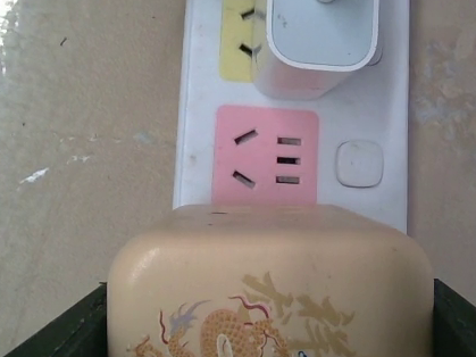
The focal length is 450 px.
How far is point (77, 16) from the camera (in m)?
0.19
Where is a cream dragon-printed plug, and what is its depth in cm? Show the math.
Pixel: (258, 317)
Edge pixels: (108, 317), (431, 317)
Span in pixels = 431 − 108 = 323 px
Physical span ≈ 5.6 cm
Depth = focal length × physical span / span in pixels = 450 × 5.6 / 323 = 7.8 cm
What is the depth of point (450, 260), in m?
0.21
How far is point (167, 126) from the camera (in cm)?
19.1
